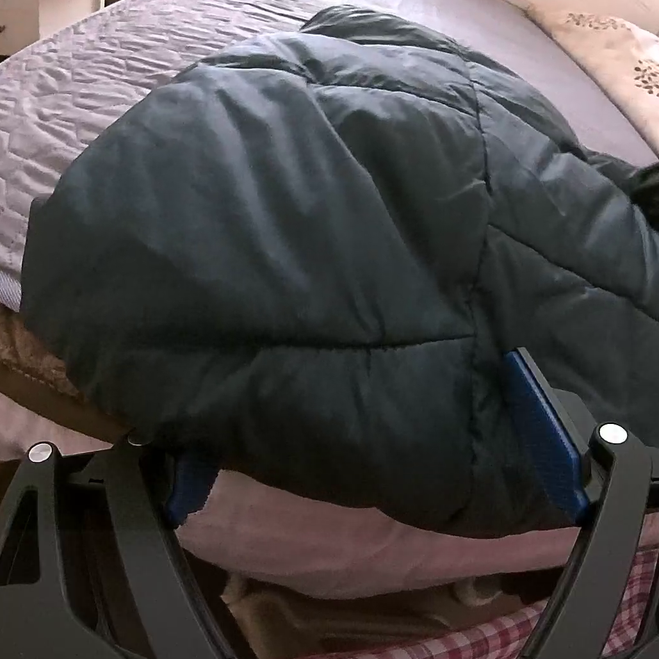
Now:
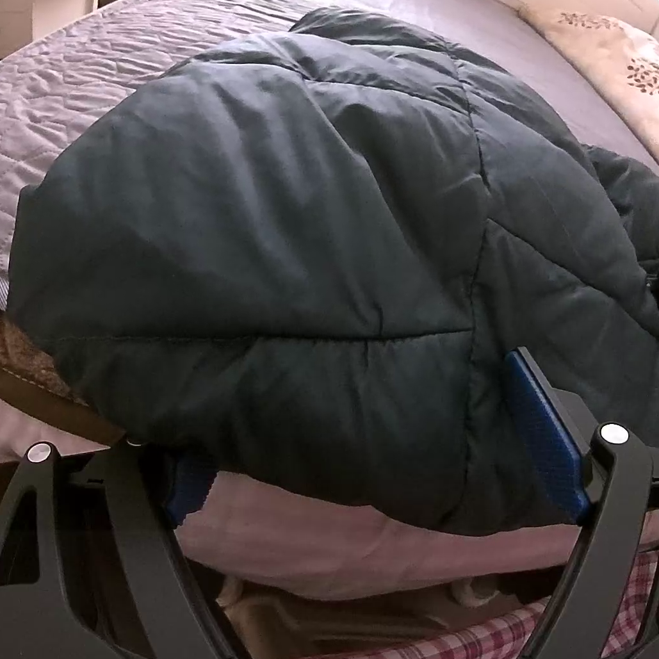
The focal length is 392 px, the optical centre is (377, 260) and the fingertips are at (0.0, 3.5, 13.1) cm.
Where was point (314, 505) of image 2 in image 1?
[321, 507]
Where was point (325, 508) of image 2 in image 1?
[332, 510]
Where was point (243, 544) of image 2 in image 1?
[250, 543]
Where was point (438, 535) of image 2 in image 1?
[442, 537]
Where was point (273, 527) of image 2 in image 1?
[281, 527]
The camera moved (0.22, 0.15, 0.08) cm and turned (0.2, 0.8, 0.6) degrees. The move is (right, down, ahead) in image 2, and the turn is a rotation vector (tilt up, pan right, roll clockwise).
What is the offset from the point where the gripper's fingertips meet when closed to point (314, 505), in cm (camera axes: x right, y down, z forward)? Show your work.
Match in image 1: (321, 507)
Lens distortion: too large to triangulate
Depth ≈ 13.5 cm
Right of the camera ≈ -2.5 cm
Down from the camera ≈ 10.0 cm
Offset = (right, down, depth) - fingertips = (-2.5, 10.0, 13.5) - (0.0, 3.5, 13.1) = (-2.5, 6.5, 0.4) cm
Would the fingertips close on that exact spot? no
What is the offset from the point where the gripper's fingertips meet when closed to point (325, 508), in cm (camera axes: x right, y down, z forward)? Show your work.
Match in image 1: (332, 510)
Lens distortion: too large to triangulate
Depth ≈ 13.5 cm
Right of the camera ≈ -2.1 cm
Down from the camera ≈ 10.1 cm
Offset = (right, down, depth) - fingertips = (-2.1, 10.1, 13.5) - (0.0, 3.5, 13.1) = (-2.1, 6.6, 0.4) cm
Would the fingertips close on that exact spot? no
